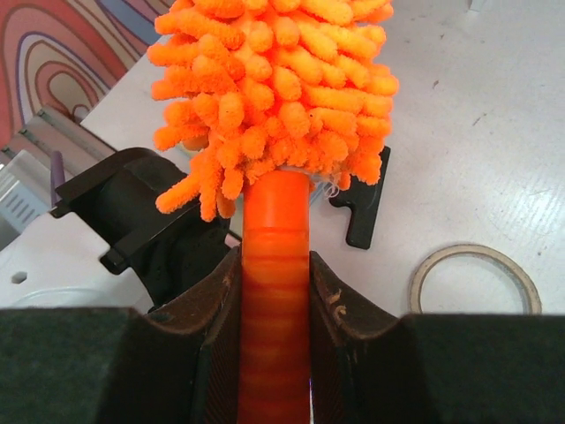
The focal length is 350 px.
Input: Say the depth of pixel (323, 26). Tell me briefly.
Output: 12.0 cm, roughly.
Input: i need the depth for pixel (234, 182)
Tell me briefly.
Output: I'd estimate 11.7 cm.
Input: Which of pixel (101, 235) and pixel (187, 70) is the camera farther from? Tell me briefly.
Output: Farther: pixel (101, 235)
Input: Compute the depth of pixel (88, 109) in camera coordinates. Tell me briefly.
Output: I'd estimate 48.3 cm.
